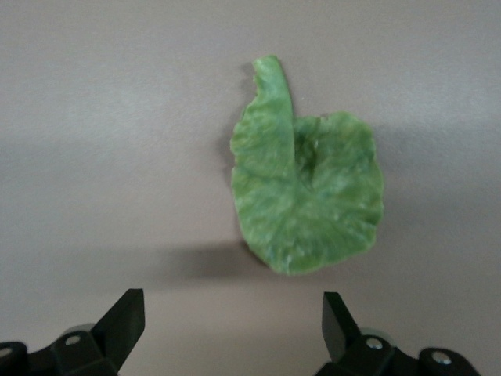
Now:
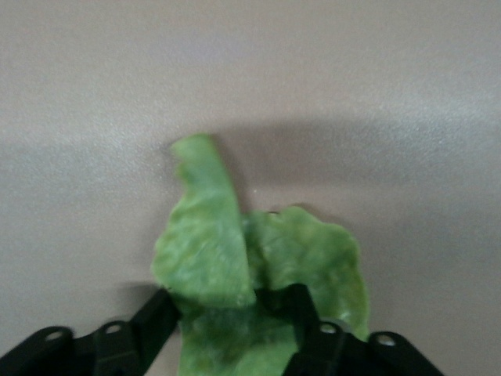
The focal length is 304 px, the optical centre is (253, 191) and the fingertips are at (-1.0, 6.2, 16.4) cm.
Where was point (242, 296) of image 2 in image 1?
[287, 168]
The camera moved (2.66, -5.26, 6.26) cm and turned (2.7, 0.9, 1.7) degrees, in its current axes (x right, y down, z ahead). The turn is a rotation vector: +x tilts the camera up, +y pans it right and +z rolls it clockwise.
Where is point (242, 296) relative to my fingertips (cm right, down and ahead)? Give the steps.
Match in image 1: (287, 168)
Lens distortion: small
With the camera's turn undone = (287, 168) rotated by (-2.7, -0.9, -1.7) degrees = (282, 181)
Parallax in y = 181 - 296 = -115 px
Pixels from centre = 181 - 191 = -10 px
Depth = (focal length × move down - pixels from centre × move ahead) / parallax = (304 × (-5.26) - (-10) × 6.26) / (-115) = (-1599.04 - (-62.6)) / (-115) = -1536.44 / (-115) = 13.4 cm
Right of the camera = (x - centre x) × depth / focal length = (242 - 253) × 13.4 / 304 = -0.5 cm
Down from the camera = (y - centre y) × depth / focal length = (296 - 191) × 13.4 / 304 = 4.6 cm
From the fingertips = (right, down, depth) - fingertips = (-0.5, 4.6, 13.4) - (-1.0, 6.2, 16.4) = (0.5, -1.6, -3.0) cm
Between the fingers? no
